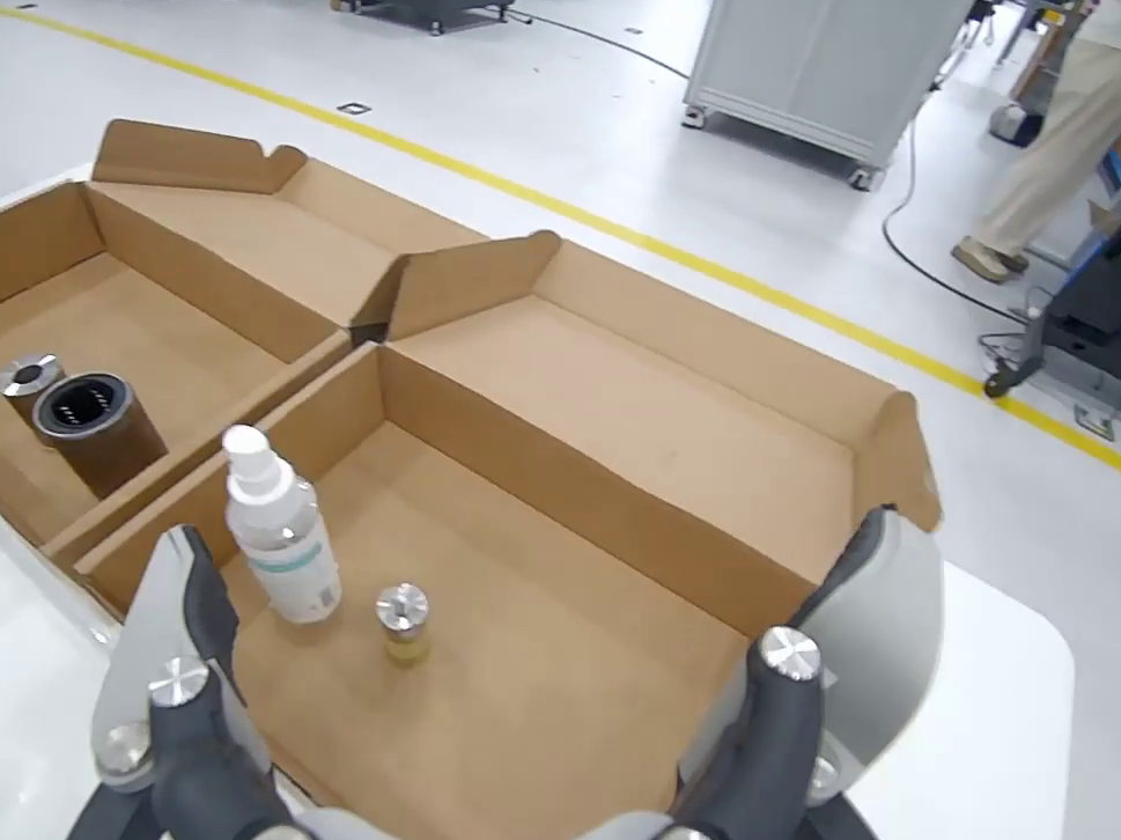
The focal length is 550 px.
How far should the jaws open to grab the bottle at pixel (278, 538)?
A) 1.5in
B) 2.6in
A)
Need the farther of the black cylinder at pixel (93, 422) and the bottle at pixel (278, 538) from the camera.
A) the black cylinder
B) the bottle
A)
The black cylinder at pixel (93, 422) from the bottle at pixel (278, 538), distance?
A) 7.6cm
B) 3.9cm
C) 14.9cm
C)
